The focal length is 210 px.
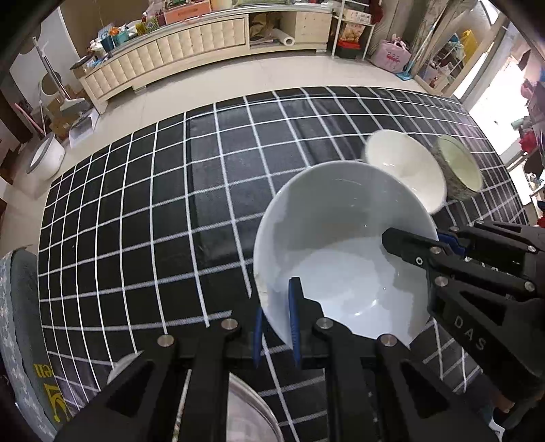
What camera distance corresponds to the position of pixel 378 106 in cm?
30.8

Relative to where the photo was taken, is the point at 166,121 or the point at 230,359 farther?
the point at 166,121

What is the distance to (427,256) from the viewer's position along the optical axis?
0.314 feet

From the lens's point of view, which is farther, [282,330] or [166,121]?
[166,121]

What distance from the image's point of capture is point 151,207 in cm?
22.8

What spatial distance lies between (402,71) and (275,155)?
1.85 meters

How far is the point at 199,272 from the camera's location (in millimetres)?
205

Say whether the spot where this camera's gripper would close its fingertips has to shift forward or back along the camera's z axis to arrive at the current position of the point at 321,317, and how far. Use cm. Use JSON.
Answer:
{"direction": "back", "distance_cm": 4.8}

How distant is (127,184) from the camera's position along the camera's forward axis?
0.785 feet

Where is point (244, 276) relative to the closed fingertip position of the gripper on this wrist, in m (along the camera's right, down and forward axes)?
(-0.031, 0.014, 0.075)

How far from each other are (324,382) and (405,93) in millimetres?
566

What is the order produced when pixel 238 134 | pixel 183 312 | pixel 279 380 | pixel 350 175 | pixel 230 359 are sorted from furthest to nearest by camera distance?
1. pixel 238 134
2. pixel 183 312
3. pixel 279 380
4. pixel 350 175
5. pixel 230 359

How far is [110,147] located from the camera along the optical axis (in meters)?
0.27

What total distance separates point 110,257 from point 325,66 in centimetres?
154.2

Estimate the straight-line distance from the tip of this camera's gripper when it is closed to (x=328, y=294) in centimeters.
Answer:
4.4

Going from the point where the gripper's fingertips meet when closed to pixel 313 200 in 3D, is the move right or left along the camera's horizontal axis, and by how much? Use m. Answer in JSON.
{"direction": "right", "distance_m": 0.025}

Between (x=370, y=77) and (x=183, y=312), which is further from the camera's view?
(x=370, y=77)

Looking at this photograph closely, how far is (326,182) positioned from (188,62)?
57.26 inches

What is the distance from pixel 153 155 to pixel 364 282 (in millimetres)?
309

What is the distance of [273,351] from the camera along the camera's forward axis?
0.593ft

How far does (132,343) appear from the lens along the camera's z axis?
0.17 metres

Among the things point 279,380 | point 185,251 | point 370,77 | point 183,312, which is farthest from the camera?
point 370,77

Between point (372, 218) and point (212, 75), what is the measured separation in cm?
135.4

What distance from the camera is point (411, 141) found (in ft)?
0.68

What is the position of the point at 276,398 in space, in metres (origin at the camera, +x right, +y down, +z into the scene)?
(0.001, 0.176, 0.162)

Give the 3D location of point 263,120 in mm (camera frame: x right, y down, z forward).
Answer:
(-17, -158, 278)

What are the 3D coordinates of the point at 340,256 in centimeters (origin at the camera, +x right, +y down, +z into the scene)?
(4.9, 2.2, 15.2)
